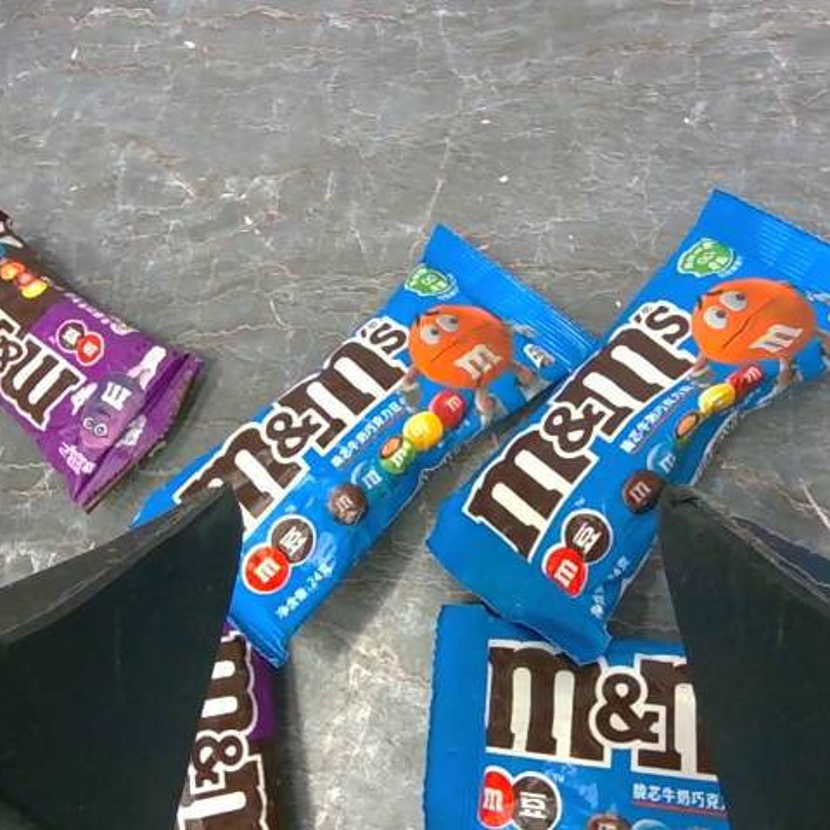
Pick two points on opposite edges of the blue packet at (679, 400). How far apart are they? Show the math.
Physical size: about 13.4 cm
Opposite edges: (496, 611), (819, 240)
Apparent size = sqrt((819 - 496)^2 + (611 - 240)^2) = 492 px
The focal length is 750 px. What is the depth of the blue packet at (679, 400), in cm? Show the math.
Depth = focal length * physical size / apparent size = 750 * 13.4 / 492 = 20.4 cm
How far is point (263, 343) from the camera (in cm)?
26.1
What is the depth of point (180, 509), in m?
0.126
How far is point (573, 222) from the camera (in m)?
0.247
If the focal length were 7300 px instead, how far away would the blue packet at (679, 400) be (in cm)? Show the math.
Depth = focal length * physical size / apparent size = 7300 * 13.4 / 492 = 198.8 cm
